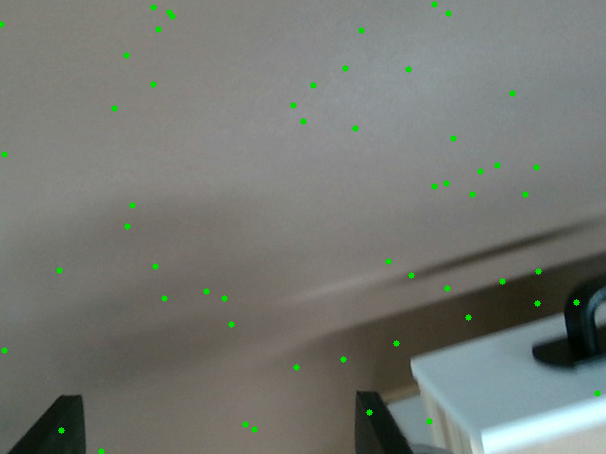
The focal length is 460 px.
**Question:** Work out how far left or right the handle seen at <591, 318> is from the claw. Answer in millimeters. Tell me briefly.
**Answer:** Maybe 177mm right.

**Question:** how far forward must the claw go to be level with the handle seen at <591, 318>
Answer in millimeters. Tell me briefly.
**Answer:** Approximately 60mm.

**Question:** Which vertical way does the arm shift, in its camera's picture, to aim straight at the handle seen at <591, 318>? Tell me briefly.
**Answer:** Up, toward the handle seen at <591, 318>.

